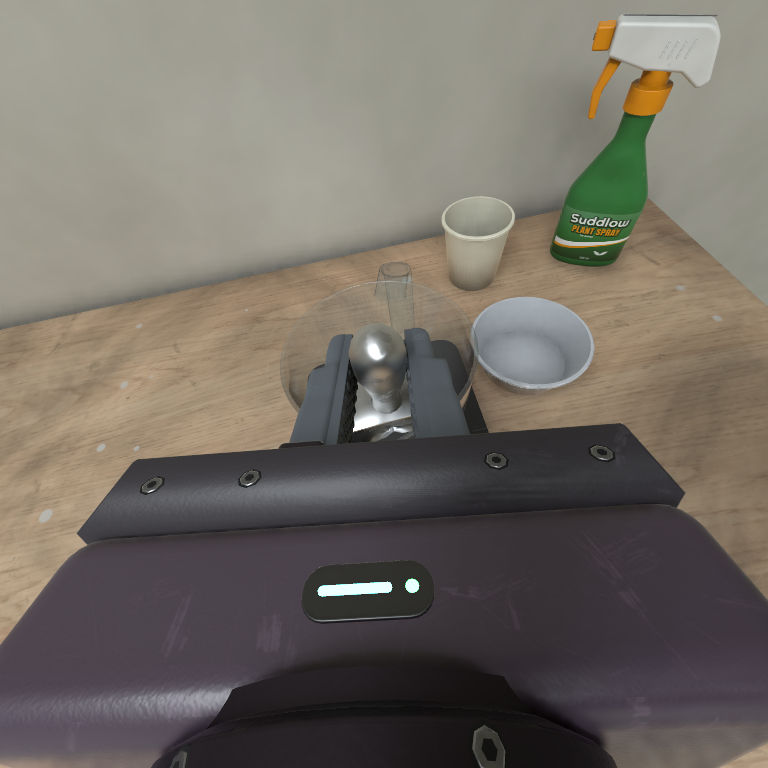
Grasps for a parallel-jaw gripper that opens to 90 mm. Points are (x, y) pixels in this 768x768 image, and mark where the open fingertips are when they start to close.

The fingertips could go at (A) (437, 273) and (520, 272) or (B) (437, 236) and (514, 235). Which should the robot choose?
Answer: B

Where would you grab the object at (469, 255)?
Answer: [[437, 239], [514, 240]]

